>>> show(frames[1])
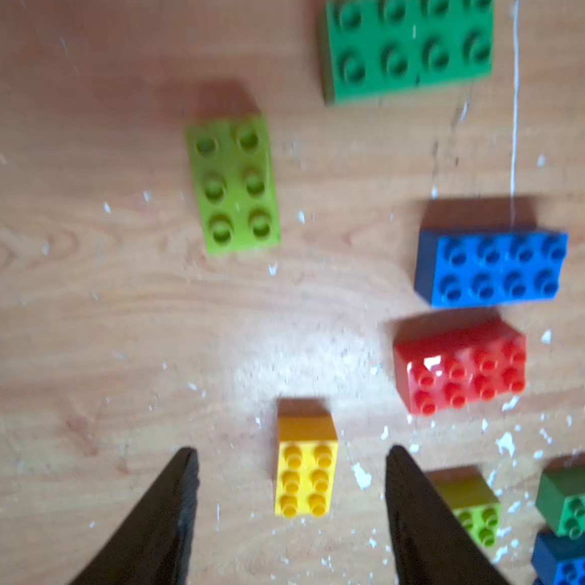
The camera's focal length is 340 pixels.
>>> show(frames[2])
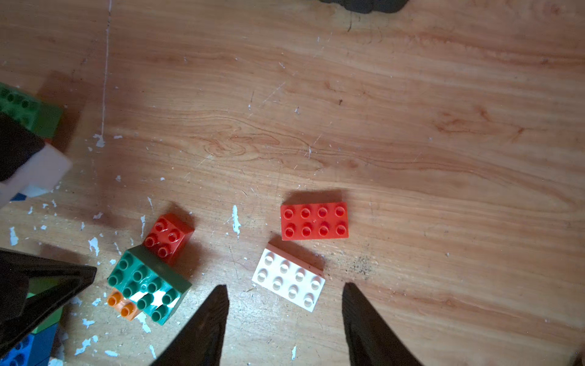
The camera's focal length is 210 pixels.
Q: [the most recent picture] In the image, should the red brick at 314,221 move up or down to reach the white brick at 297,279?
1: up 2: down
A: 2: down
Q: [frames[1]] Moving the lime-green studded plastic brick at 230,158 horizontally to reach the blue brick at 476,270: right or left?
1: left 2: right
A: 2: right
